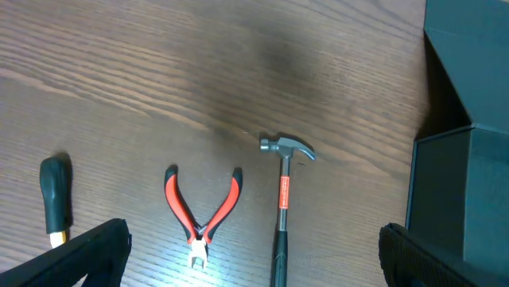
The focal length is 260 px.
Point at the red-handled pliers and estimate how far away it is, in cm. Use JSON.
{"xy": [199, 233], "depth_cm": 27.6}
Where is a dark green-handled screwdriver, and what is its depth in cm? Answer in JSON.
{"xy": [56, 174], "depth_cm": 26.3}
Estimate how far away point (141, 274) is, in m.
0.268
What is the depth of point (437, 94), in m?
0.339
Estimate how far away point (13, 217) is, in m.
0.267
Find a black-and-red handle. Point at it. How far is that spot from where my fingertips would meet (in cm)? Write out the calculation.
Where the fingertips would meet: pixel (253, 235), depth ≈ 9.5 cm
Black-and-red handle: pixel (227, 207), depth ≈ 27.8 cm
Forward = object depth - fingertip depth = 27.8 - 9.5 = 18.3 cm
Right of the fingertips ≈ -3.1 cm
Down from the fingertips ≈ 3.5 cm
Total distance = √(forward² + right² + down²) = √(18.3² + (-3.1)² + 3.5²) = 18.9 cm
